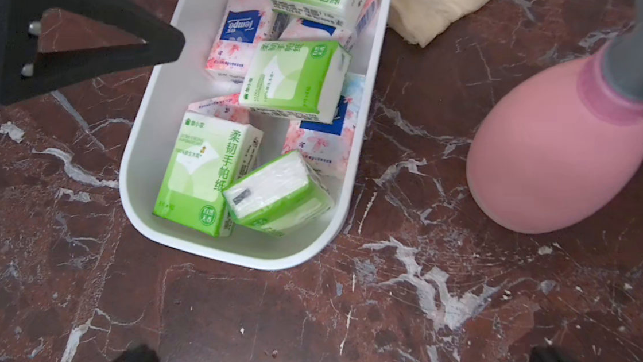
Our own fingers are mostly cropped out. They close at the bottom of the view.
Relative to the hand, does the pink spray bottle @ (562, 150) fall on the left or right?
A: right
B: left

A

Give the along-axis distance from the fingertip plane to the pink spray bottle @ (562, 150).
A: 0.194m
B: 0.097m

B

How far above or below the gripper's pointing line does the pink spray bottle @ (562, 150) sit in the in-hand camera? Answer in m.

up by 0.003m

